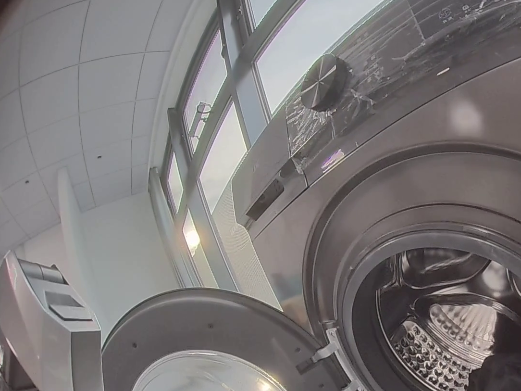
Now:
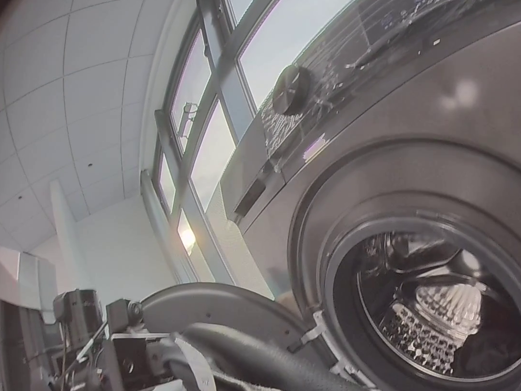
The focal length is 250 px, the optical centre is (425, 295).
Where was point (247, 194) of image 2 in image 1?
[262, 196]
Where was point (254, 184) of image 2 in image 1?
[270, 185]
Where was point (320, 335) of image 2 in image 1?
[333, 354]
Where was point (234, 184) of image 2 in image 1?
[244, 187]
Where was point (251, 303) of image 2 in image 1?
[258, 314]
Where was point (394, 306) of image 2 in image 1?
[405, 323]
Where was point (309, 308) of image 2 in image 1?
[322, 323]
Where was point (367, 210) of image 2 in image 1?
[403, 222]
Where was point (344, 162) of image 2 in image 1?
[381, 166]
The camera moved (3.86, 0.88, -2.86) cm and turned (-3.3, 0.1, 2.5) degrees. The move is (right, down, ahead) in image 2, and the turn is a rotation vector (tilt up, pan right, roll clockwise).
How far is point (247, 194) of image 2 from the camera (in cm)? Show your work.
Same point in image 1: (262, 196)
Lens distortion: too large to triangulate
Estimated depth: about 32.4 cm
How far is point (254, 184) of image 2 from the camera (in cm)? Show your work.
Same point in image 1: (270, 185)
Lens distortion: too large to triangulate
Estimated depth: about 30.6 cm
